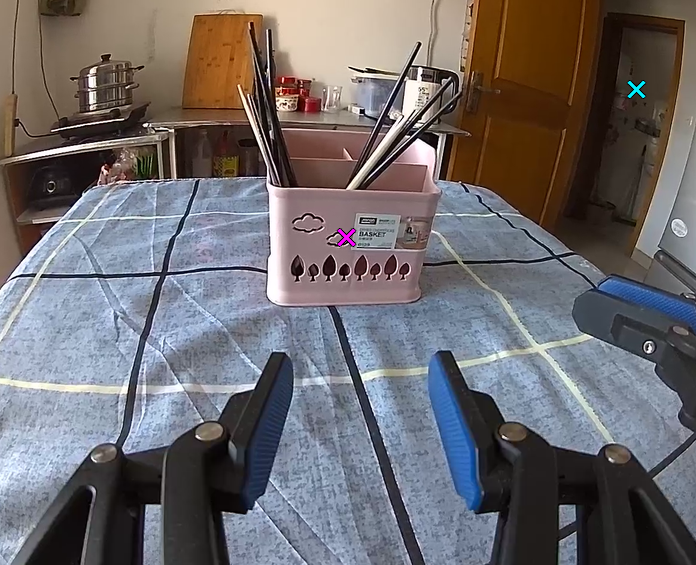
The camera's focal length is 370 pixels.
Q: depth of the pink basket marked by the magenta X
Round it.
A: 12 inches
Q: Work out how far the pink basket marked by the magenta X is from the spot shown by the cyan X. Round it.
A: 160 inches
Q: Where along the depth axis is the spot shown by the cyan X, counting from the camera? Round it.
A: 97 inches
